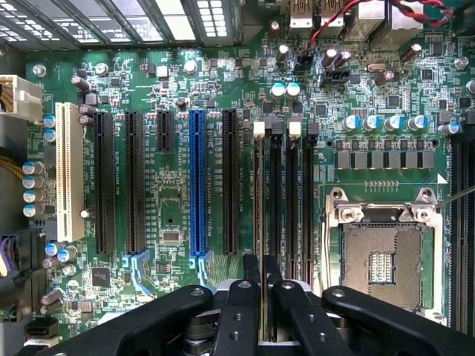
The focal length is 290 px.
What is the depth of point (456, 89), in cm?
18.3
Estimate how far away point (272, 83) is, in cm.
18.8
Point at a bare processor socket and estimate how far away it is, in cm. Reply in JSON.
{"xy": [382, 259], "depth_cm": 18.5}
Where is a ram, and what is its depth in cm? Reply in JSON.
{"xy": [257, 193], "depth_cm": 18.5}
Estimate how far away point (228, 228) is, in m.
0.182
